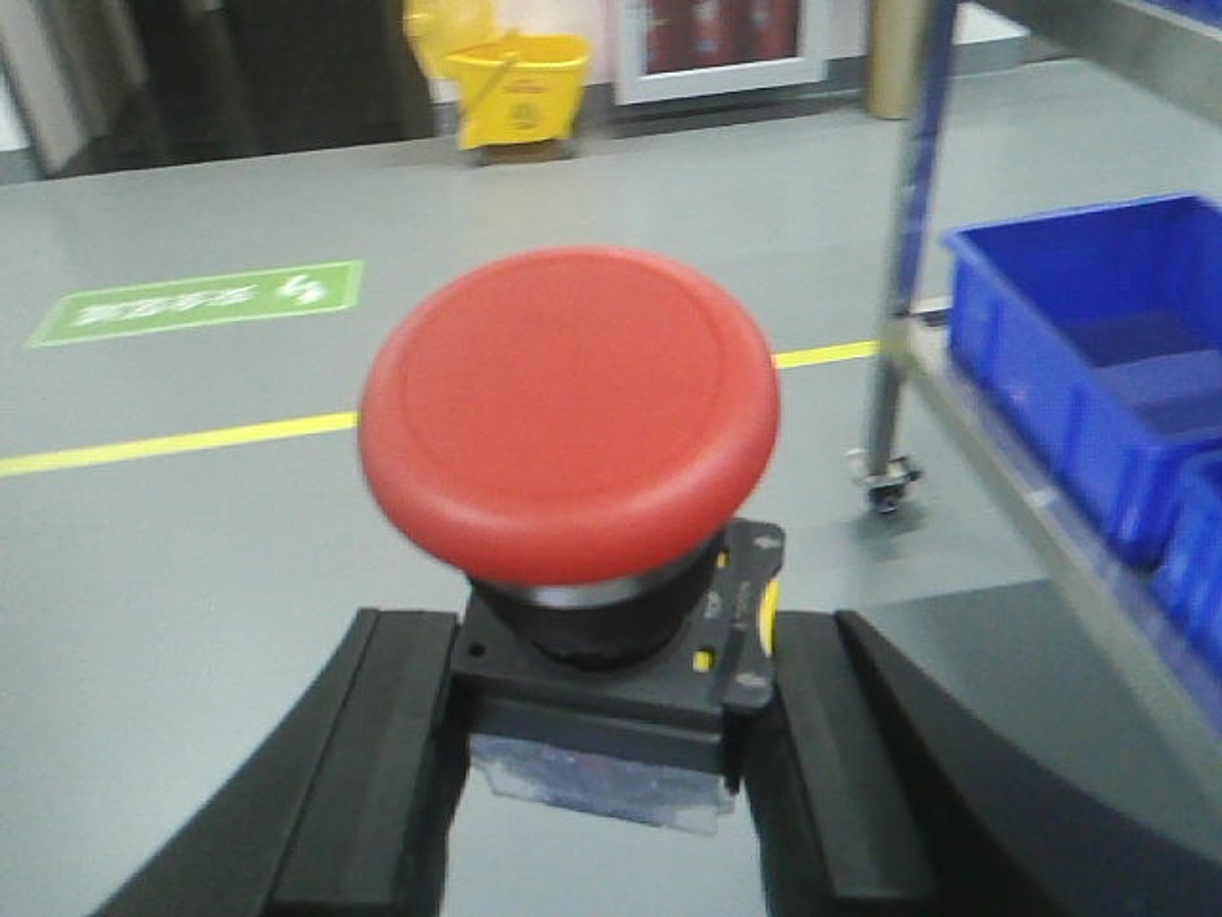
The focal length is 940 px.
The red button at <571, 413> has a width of 43 millimetres.
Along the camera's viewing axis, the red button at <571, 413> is 97 millimetres out.
